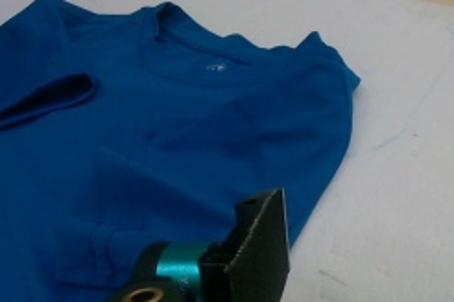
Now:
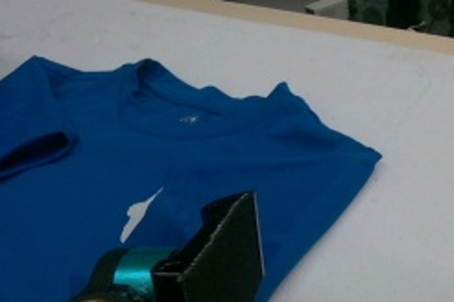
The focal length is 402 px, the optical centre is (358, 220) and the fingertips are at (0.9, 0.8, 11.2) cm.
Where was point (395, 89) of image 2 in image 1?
[428, 45]
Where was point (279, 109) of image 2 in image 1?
[309, 61]
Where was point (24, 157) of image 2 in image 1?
[47, 99]
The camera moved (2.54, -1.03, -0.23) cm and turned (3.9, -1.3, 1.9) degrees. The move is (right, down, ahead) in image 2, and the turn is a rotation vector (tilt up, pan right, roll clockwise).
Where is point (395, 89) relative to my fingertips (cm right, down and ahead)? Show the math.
Same point in image 1: (428, 45)
Lens distortion: small
With the camera's turn undone = (428, 45) rotated by (-3.9, 1.3, -1.9) degrees = (430, 74)
Parallax in x = 430 − 395 = 35 px
Pixels from centre = 430 − 358 = 72 px
Depth = (focal length × move right − pixels from centre × move ahead) / parallax = (402 × 2.54 − 72 × (-0.23)) / 35 = (1021.08 − (-16.56)) / 35 = 1037.64 / 35 = 29.6 cm
Right of the camera = (x − centre x) × depth / focal length = (395 − 358) × 29.6 / 402 = 2.7 cm
Down from the camera = (y − centre y) × depth / focal length = (89 − 220) × 29.6 / 402 = -9.6 cm
From the fingertips = (right, down, depth) − fingertips = (2.7, -9.6, 29.6) − (0.9, 0.8, 11.2) = (1.8, -10.4, 18.4) cm
Would closing now pinch that exact spot? no
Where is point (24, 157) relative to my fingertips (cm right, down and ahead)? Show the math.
Same point in image 1: (47, 99)
Lens distortion: small
With the camera's turn undone = (47, 99) rotated by (-3.9, 1.3, -1.9) degrees = (63, 140)
Parallax in x = 63 − 24 = 39 px
Pixels from centre = 63 − 358 = -295 px
Depth = (focal length × move right − pixels from centre × move ahead) / parallax = (402 × 2.54 − (-295) × (-0.23)) / 39 = (1021.08 − 67.85) / 39 = 953.23 / 39 = 24.4 cm
Right of the camera ≈ -20.5 cm
Down from the camera ≈ -3.9 cm
From the fingertips = (right, down, depth) − fingertips = (-20.5, -3.9, 24.4) − (0.9, 0.8, 11.2) = (-21.4, -4.7, 13.2) cm
Would closing now pinch that exact spot? no
